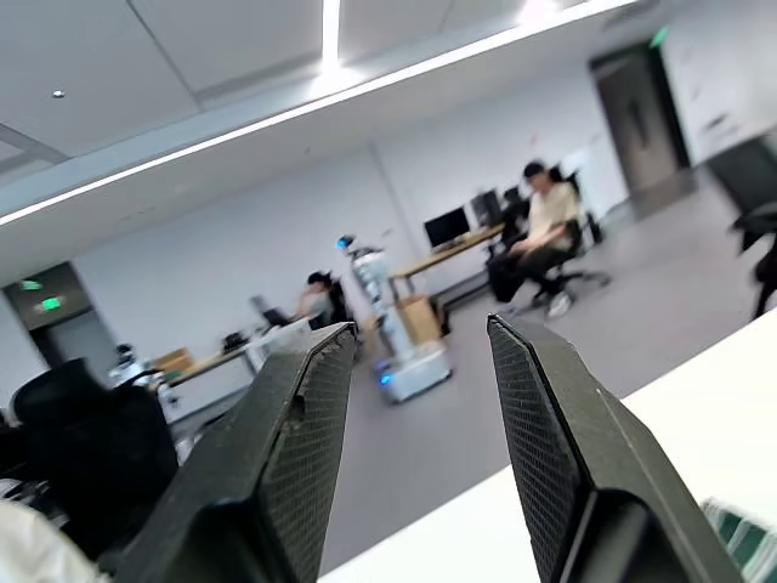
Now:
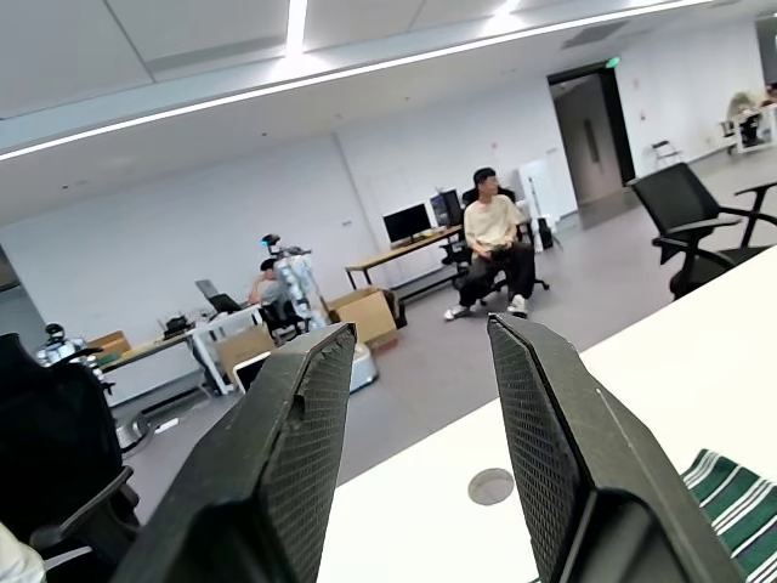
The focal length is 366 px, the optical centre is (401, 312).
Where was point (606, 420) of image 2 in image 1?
on the gripper
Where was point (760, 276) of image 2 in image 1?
out of view
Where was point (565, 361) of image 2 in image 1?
on the gripper
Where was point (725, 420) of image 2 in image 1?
out of view
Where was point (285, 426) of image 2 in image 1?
on the gripper
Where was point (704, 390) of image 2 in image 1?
out of view
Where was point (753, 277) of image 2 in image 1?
out of view
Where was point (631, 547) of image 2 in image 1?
on the gripper
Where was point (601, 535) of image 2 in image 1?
on the gripper
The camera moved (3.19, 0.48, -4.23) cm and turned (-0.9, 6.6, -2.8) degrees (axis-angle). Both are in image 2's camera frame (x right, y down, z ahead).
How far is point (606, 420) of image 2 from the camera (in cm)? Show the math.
Match in image 1: it moves with the camera, so can't triangulate
Depth ≈ 6.0 cm
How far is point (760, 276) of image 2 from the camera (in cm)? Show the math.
Match in image 1: out of view, so can't triangulate
Depth ≈ 60.6 cm
